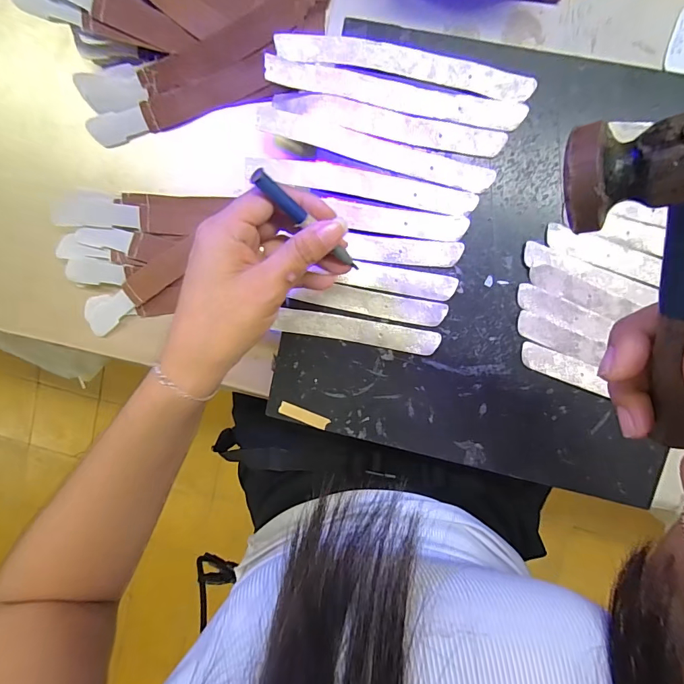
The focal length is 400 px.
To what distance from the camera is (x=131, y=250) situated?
14.22 inches

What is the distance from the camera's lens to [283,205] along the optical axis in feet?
0.735

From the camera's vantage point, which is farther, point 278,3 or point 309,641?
point 278,3

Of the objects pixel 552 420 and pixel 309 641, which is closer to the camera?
pixel 309 641

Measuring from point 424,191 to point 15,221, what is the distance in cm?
37.3

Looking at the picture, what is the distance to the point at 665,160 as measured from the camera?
99 mm

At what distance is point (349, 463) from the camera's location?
0.379 meters

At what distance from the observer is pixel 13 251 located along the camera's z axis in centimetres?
38.0

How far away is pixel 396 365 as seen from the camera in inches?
12.41

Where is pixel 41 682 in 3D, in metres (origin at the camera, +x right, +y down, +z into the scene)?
(-0.172, 0.195, 0.231)

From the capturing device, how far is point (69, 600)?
0.252 metres

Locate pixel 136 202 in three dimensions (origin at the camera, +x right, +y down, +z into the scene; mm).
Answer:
(-184, -125, 361)

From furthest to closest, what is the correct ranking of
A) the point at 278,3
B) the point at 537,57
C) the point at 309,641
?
1. the point at 278,3
2. the point at 537,57
3. the point at 309,641

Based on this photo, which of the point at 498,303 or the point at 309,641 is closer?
the point at 309,641

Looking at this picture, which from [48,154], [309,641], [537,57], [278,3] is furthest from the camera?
[48,154]

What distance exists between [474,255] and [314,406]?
170mm

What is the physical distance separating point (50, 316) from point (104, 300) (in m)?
0.064

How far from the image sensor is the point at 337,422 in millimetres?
326

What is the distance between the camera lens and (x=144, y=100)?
13.65 inches

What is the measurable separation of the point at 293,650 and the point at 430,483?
0.213 metres

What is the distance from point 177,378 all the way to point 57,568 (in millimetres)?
143

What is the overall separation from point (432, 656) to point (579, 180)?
0.654 feet

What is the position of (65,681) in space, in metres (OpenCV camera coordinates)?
(-0.165, 0.203, 0.241)
